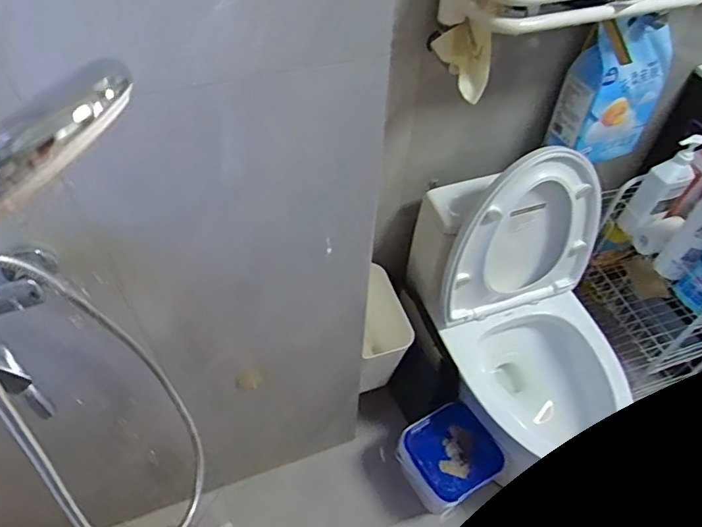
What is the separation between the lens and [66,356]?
2.585 ft

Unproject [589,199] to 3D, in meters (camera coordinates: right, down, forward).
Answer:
(0.513, -0.136, 1.132)

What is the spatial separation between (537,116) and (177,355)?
93.0 centimetres

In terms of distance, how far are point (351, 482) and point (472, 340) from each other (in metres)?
0.487

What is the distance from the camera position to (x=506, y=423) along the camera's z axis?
115.3 cm

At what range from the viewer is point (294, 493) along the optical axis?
1374 millimetres

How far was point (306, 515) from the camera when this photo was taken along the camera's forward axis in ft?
4.454

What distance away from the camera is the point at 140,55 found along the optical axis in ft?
1.674

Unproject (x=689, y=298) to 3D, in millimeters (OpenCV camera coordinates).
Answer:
(753, 77, 1168)

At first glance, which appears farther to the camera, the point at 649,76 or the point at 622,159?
the point at 622,159

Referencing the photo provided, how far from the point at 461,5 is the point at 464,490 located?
101.8 cm

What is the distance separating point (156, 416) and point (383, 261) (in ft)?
2.072

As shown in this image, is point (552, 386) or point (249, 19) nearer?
point (249, 19)

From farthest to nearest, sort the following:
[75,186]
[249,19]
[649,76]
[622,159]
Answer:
[622,159] > [649,76] > [75,186] > [249,19]

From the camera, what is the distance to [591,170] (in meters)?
1.064

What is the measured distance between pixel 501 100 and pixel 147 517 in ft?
4.353

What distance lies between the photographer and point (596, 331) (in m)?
1.268

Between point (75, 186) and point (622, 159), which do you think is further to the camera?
point (622, 159)

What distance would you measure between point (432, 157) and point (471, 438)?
726mm

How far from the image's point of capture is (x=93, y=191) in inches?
24.45

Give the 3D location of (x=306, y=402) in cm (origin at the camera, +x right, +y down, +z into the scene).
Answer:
(-10.5, 33.0, 125.0)

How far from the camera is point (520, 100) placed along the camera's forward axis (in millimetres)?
1183

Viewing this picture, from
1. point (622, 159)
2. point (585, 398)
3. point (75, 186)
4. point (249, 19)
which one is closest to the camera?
point (249, 19)
